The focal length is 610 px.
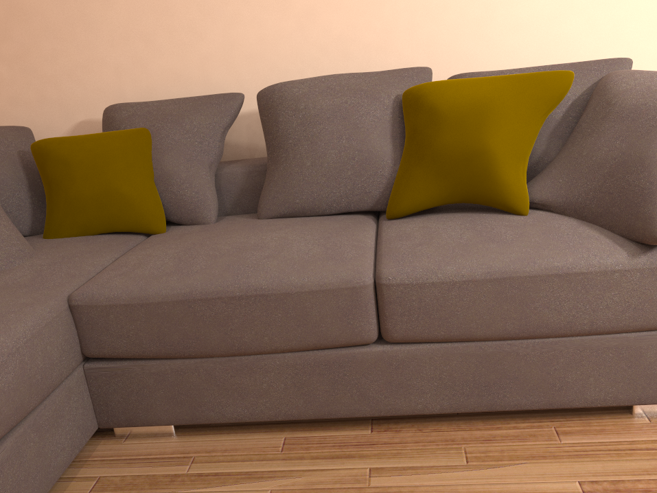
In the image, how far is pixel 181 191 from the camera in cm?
266

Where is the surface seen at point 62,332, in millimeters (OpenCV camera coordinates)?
(-838, 271, 1900)

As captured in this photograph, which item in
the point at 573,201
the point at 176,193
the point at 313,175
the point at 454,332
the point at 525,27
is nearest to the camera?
the point at 454,332

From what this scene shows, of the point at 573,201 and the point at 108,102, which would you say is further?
the point at 108,102

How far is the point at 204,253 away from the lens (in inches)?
83.8

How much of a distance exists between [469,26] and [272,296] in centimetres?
183

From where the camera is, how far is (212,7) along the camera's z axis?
119 inches

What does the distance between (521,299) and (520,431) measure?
0.44 metres

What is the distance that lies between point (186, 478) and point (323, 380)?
52cm

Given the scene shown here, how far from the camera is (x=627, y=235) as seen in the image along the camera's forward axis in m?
1.83

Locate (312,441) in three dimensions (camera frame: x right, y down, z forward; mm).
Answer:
(-52, 635, 1972)

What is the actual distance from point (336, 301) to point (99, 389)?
87 centimetres

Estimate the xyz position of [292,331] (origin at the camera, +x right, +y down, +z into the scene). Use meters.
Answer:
(-0.11, 0.26, 1.90)

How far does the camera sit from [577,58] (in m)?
2.94

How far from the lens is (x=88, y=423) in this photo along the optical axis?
2.03m

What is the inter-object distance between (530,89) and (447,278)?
2.72 ft

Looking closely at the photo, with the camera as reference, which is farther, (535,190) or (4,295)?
(535,190)

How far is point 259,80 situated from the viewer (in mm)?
3108

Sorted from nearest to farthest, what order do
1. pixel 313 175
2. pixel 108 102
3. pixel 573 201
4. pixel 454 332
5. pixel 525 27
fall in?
pixel 454 332 → pixel 573 201 → pixel 313 175 → pixel 525 27 → pixel 108 102

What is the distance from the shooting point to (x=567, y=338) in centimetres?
183

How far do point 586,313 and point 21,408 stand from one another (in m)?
1.63

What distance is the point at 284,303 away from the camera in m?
1.87

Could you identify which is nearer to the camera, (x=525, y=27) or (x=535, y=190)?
(x=535, y=190)
